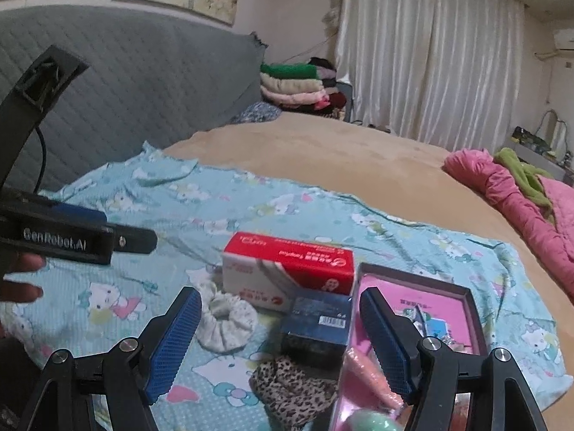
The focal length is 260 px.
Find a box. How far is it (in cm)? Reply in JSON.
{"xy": [265, 268], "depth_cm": 33.4}
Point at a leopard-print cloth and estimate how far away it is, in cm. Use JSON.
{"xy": [295, 397], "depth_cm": 23.0}
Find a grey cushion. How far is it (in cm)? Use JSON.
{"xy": [163, 80], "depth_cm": 85.7}
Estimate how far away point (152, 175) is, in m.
0.665
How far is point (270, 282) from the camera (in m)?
0.340
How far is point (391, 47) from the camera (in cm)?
215.6
